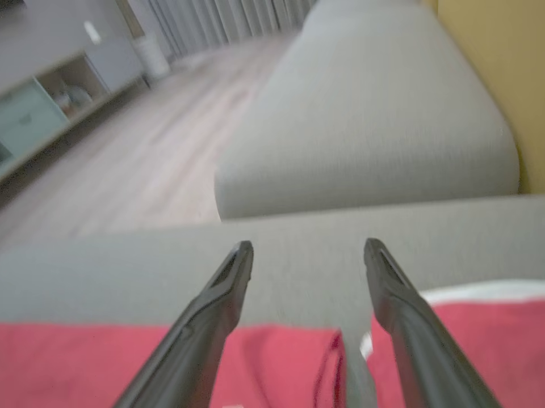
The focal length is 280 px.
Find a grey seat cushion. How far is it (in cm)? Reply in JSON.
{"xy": [373, 129], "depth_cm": 49.1}
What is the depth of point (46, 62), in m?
2.061
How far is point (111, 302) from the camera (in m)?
0.323
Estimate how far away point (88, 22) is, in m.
2.311
